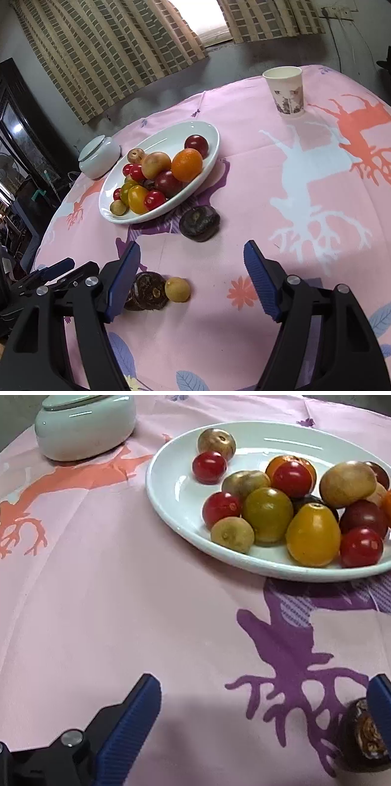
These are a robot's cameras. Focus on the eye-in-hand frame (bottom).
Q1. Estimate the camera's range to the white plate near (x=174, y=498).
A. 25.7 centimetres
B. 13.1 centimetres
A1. A.

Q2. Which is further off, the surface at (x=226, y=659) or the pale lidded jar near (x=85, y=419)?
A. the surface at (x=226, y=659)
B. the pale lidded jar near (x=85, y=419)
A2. B.

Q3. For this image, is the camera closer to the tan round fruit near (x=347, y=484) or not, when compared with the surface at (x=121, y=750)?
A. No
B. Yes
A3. A.

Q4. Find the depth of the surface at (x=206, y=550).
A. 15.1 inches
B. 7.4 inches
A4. B.

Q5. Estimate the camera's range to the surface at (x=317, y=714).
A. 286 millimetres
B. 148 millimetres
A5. B.

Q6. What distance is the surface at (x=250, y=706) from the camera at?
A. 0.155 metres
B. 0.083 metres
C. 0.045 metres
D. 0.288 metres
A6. A.

